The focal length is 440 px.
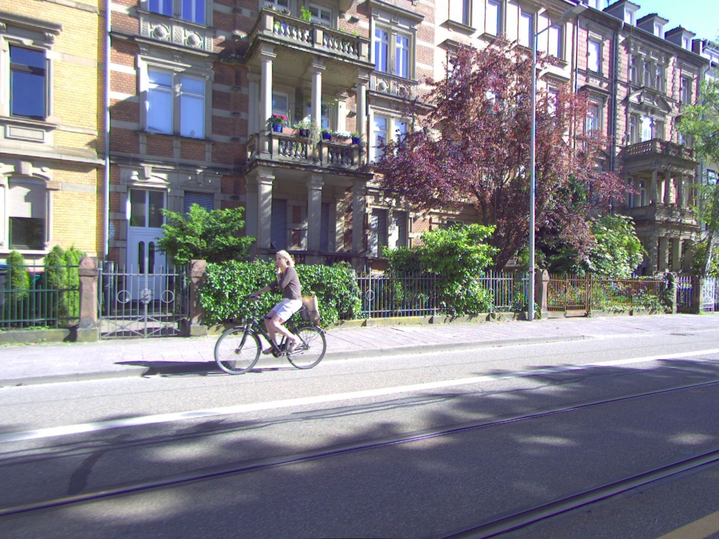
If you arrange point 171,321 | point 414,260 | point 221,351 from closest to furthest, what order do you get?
point 221,351 → point 171,321 → point 414,260

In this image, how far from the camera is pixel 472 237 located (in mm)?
12395

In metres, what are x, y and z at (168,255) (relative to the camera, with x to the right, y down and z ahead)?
(-5.25, -0.36, 12.14)

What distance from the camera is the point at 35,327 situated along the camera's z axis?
8.19 metres

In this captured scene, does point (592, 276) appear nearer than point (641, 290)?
Yes

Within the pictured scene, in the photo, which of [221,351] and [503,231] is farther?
[503,231]

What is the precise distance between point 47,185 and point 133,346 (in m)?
7.99

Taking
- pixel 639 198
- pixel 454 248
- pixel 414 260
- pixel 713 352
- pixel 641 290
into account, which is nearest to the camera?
pixel 713 352

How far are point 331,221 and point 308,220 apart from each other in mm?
2495

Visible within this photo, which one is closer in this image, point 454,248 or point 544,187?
point 454,248

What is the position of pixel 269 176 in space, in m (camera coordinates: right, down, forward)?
(-2.86, -2.86, 14.10)

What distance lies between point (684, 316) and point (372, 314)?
39.5 feet

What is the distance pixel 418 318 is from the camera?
12.1 meters

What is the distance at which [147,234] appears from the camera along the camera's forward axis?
48.1 feet

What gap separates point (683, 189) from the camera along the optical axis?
2952 centimetres

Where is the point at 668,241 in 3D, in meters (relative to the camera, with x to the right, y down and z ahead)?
(18.03, -1.57, 25.89)

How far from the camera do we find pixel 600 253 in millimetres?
18937

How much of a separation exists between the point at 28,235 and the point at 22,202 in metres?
5.06

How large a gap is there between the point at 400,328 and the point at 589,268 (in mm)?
11978

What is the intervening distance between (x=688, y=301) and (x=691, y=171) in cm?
1563

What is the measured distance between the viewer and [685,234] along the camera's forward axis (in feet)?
86.0

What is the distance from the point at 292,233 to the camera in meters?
16.6

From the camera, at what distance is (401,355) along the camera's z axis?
8.52m
